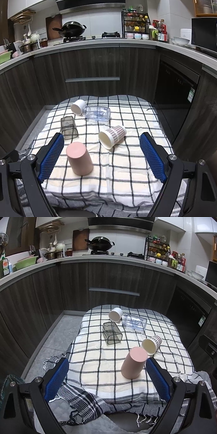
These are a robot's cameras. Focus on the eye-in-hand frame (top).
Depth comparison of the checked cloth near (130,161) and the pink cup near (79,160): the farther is the checked cloth.
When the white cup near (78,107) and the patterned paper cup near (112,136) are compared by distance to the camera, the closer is the patterned paper cup.
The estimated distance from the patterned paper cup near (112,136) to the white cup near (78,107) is 0.252 m.
